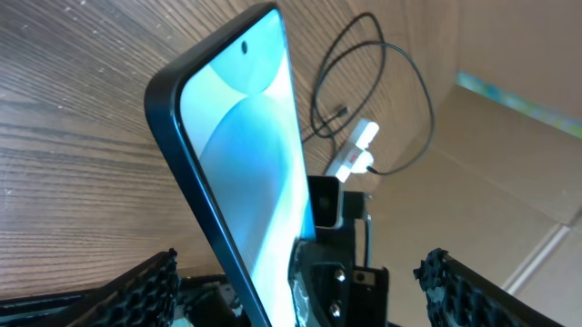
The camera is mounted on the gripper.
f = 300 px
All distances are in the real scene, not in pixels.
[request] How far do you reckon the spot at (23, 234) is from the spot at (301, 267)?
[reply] 27.4 cm
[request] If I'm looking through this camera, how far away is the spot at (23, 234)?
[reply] 26.3 cm
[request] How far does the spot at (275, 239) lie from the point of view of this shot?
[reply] 11.7 cm
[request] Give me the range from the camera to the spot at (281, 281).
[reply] 12.7 cm
